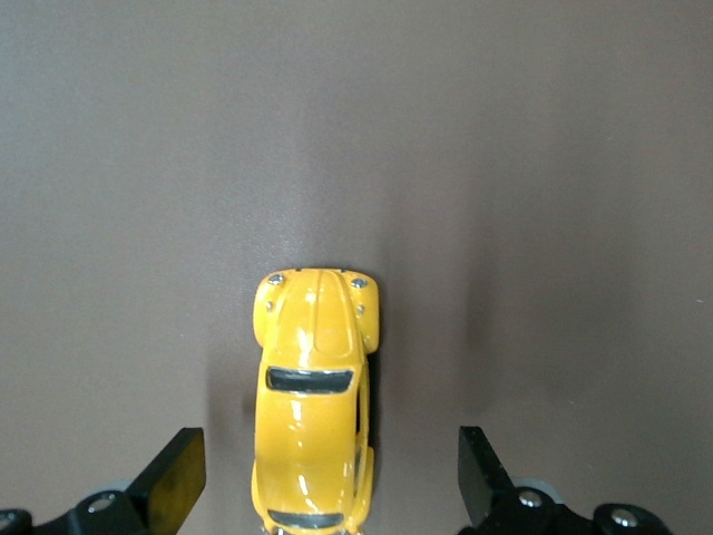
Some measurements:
camera to the car distance pls
(in centimeters) Approx. 14.4 cm.
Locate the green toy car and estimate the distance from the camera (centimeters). Not in this picture.
Distance from camera: which is greater, the spot at pixel (x=342, y=392) or the spot at pixel (x=52, y=381)? The spot at pixel (x=52, y=381).
Report the point-to-point distance between the spot at pixel (x=399, y=25) and the spot at pixel (x=640, y=433). (in centimeters) Approx. 19.2 cm.
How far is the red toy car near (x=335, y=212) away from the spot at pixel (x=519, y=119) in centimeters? Can't see any red toy car.
